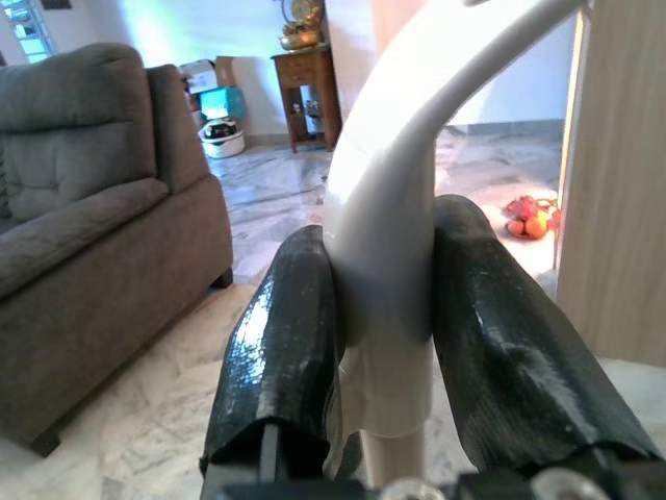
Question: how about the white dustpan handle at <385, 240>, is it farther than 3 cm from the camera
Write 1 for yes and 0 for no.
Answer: 1

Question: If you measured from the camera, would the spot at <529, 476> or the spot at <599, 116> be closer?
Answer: spot at <529, 476>

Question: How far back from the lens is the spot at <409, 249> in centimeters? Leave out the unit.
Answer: 7.3

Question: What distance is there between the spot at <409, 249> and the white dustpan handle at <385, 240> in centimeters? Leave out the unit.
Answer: 0.5

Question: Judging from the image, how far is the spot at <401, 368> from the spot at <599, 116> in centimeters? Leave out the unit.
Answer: 91.9

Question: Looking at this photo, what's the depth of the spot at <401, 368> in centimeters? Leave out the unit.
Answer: 9.1

